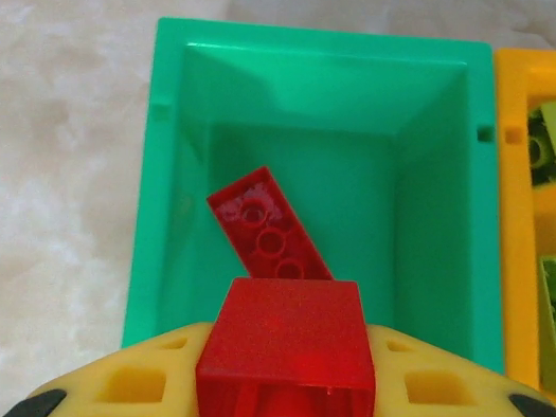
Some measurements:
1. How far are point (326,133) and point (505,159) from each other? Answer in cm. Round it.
around 10 cm
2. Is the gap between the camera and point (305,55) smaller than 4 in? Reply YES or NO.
NO
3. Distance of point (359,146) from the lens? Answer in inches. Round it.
around 9 in
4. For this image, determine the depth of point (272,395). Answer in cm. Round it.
around 8 cm
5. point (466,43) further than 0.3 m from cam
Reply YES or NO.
NO
